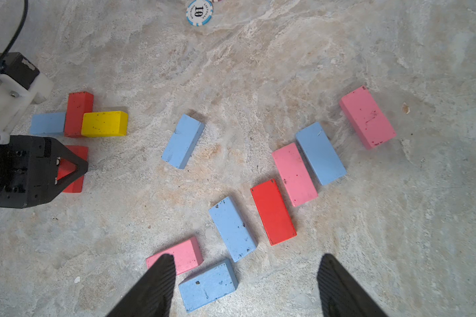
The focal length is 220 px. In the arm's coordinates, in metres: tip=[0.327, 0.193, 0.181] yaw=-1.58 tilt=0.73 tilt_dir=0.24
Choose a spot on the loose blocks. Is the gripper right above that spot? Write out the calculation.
Loose blocks: at (273, 211)
Going straight down, the gripper lands at: (275, 221)
Offset right in the picture ≈ -0.002 m
Offset up in the picture ≈ 0.009 m
Picture right, in the arm's axes = (cos(yaw), sin(yaw)) = (cos(-1.58), sin(-1.58)) = (-0.009, -1.000)
Picture up, in the arm's axes = (-sin(yaw), cos(yaw)) = (1.000, -0.009)
Move = offset right × picture right + offset up × picture up = -0.002 × (-0.009, -1.000) + 0.009 × (1.000, -0.009) = (0.009, 0.002) m
Target = tip + move = (0.327, 0.193) + (0.009, 0.002) = (0.336, 0.195) m
Length of the move = √(0.009² + 0.002²) = 0.009 m
Lined up (within 0.02 m)? 0.009 < 0.02, so yes
